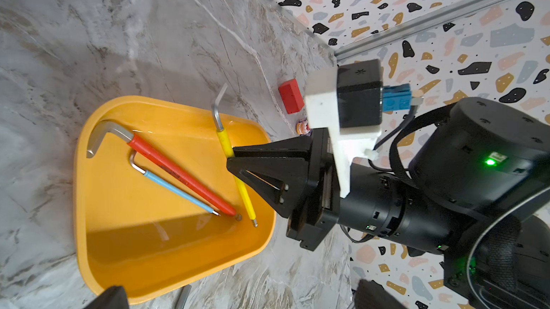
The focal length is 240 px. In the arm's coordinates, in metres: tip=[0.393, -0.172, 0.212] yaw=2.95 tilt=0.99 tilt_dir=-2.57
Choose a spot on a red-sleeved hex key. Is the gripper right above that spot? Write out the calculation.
Red-sleeved hex key: at (182, 175)
Going straight down, the gripper lands at: (88, 241)
Error right in the picture ≈ 0.090 m
Error up in the picture ≈ 0.063 m
Picture right, in the arm's axes = (cos(yaw), sin(yaw)) = (cos(2.95), sin(2.95)) = (-0.982, 0.190)
Picture up, in the arm's axes = (-sin(yaw), cos(yaw)) = (-0.190, -0.982)
Move = error right × picture right + error up × picture up = 0.090 × (-0.982, 0.190) + 0.063 × (-0.190, -0.982) = (-0.100, -0.045) m
Target = tip + move = (0.393, -0.172) + (-0.100, -0.045) = (0.293, -0.217) m
Distance to move = √((-0.100)² + (-0.045)²) = 0.110 m
Lined up (within 0.02 m)? 0.110 ≥ 0.02, so no
